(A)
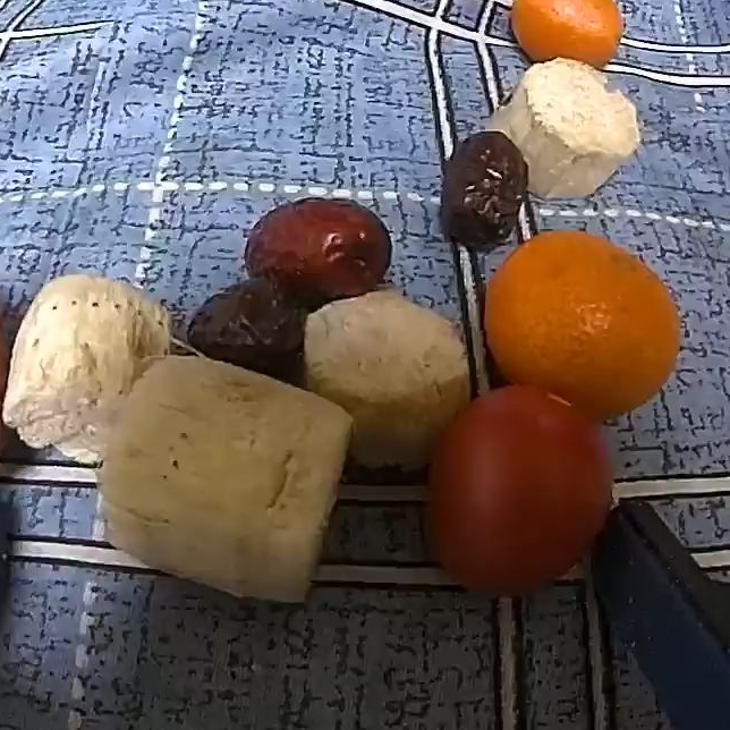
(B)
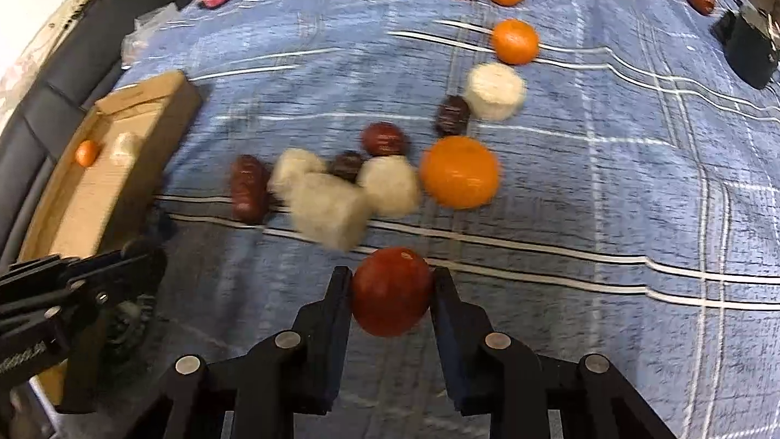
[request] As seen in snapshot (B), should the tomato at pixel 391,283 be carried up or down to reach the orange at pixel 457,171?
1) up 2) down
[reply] 1)
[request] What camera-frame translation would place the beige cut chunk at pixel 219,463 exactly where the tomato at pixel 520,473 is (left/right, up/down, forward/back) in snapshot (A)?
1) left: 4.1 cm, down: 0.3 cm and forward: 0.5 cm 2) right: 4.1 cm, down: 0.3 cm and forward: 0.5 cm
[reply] 2)
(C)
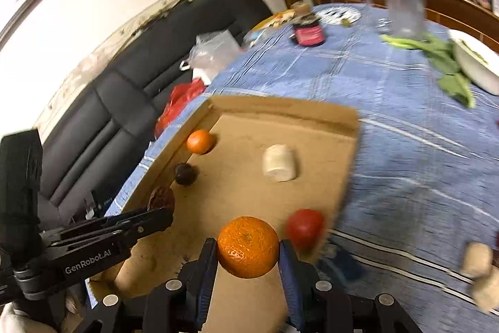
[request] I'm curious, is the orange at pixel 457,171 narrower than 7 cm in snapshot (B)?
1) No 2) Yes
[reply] 2)
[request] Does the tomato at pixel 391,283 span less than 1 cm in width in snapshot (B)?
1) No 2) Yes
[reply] 1)
